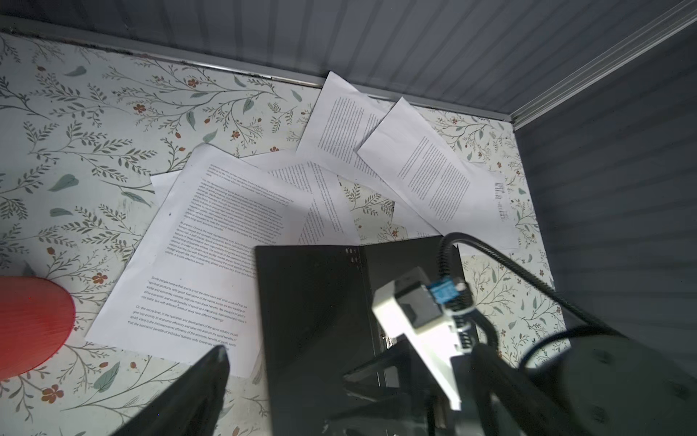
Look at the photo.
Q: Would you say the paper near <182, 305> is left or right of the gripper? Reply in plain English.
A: I'm going with left.
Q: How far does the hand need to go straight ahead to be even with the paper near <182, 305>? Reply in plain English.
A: 207 millimetres more.
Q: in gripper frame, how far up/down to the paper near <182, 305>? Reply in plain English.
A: The gripper should go 176 millimetres down.
